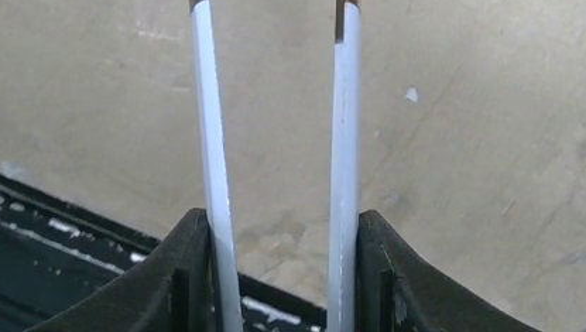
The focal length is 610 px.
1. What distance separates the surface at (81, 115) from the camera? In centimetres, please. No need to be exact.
approximately 26 cm
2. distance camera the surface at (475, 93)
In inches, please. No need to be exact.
approximately 10 in
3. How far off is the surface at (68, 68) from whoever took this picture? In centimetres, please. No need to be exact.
approximately 26 cm
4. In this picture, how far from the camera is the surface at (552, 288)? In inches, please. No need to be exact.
approximately 10 in
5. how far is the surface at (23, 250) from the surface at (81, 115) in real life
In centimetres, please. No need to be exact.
approximately 6 cm
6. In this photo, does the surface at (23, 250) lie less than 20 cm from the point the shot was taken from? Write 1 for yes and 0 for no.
0
